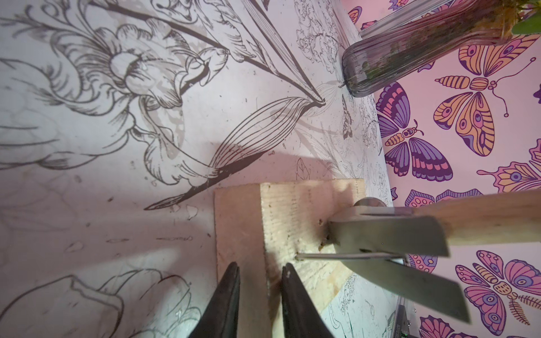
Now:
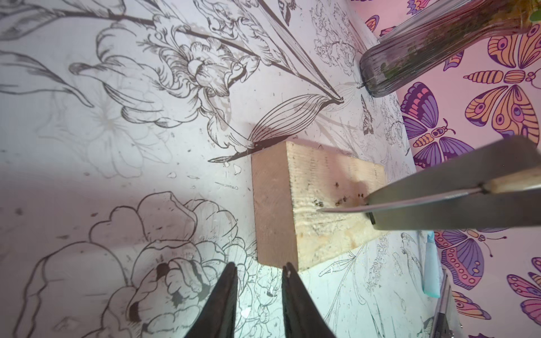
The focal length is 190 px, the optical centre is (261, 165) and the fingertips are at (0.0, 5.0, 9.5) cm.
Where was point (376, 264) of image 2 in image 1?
[351, 278]
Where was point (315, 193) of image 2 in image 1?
[296, 245]
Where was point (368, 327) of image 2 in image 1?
out of view
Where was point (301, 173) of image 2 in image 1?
[279, 225]
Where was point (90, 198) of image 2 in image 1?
out of view
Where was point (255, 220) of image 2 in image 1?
[216, 276]
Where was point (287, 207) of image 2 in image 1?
[259, 276]
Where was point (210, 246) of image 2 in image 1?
[147, 336]
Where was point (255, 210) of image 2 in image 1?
[218, 264]
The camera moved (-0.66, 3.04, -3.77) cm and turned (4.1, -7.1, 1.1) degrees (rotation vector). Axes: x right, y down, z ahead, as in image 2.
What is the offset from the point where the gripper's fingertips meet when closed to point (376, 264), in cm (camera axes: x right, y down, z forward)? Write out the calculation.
Same point in image 1: (351, 278)
Lens distortion: small
Corrected for the turn = (351, 278) rotated by (-4.1, 7.1, -1.1) degrees = (390, 304)
Shift in y = 304 − 264 = 40 px
Pixels from centre = 304 − 165 = 139 px
Depth = (focal length × move down − pixels from centre × move ahead) ÷ shift = (190 × 3.04 − 139 × (-3.77)) ÷ 40 = (577.6 − (-524.03)) ÷ 40 = 1101.63 ÷ 40 = 27.5 cm
Right of the camera ≈ 16.7 cm
Down from the camera ≈ 13.5 cm
From the fingertips = (right, down, depth) − fingertips = (16.7, 13.5, 27.5) − (0.0, 5.0, 9.5) = (16.7, 8.5, 18.0) cm
Between the fingers? no
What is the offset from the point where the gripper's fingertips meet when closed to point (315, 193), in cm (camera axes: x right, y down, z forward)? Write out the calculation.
Same point in image 1: (296, 245)
Lens distortion: small
Corrected for the turn = (296, 245) rotated by (-4.1, 7.1, -1.1) degrees = (325, 264)
Shift in y = 264 − 193 = 71 px
Pixels from centre = 264 − 165 = 99 px
Depth = (focal length × move down − pixels from centre × move ahead) ÷ shift = (190 × 3.04 − 99 × (-3.77)) ÷ 71 = (577.6 − (-373.23)) ÷ 71 = 950.83 ÷ 71 = 13.4 cm
Right of the camera = (x − centre x) × depth ÷ focal length = (315 − 261) × 13.4 ÷ 190 = 3.8 cm
Down from the camera = (y − centre y) × depth ÷ focal length = (193 − 165) × 13.4 ÷ 190 = 2.0 cm
From the fingertips = (right, down, depth) − fingertips = (3.8, 2.0, 13.4) − (0.0, 5.0, 9.5) = (3.8, -3.0, 3.9) cm
Between the fingers? no
